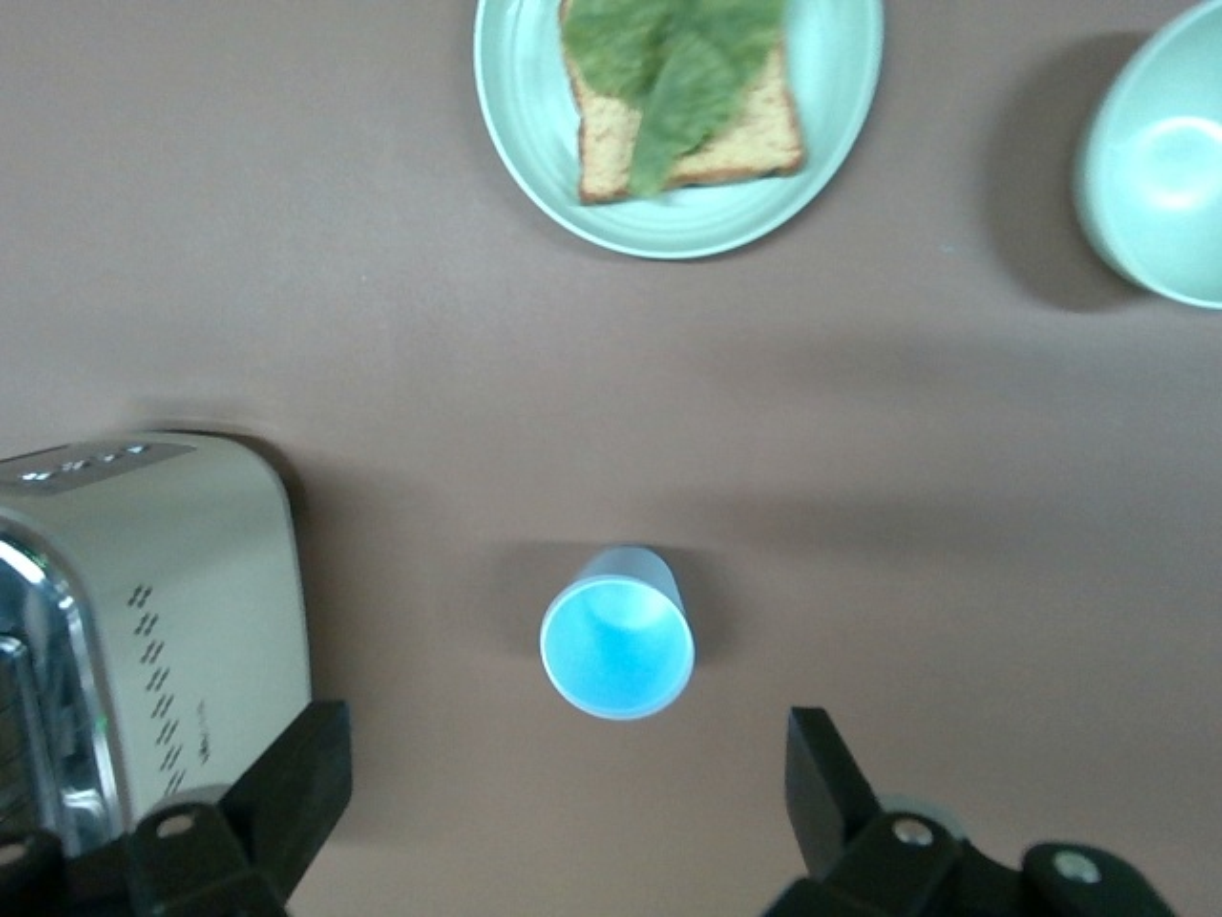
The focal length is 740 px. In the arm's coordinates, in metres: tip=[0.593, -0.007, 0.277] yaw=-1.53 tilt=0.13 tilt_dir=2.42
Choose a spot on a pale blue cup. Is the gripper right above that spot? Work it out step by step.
Pale blue cup: pixel (617, 648)
Where the gripper would land: (642, 485)
Error right in the picture ≈ -0.016 m
Error up in the picture ≈ -0.095 m
Picture right, in the arm's axes = (cos(yaw), sin(yaw)) = (cos(-1.53), sin(-1.53)) = (0.041, -0.999)
Picture up, in the arm's axes = (-sin(yaw), cos(yaw)) = (0.999, 0.041)
Move = error right * picture right + error up * picture up = -0.016 * (0.041, -0.999) + (-0.095) * (0.999, 0.041) = (-0.096, 0.012) m
Target = tip + move = (0.593, -0.007) + (-0.096, 0.012) = (0.497, 0.005) m
Distance to move = sqrt((-0.096)^2 + 0.012^2) = 0.097 m
Lined up (within 0.02 m)? 0.097 >= 0.02, so no
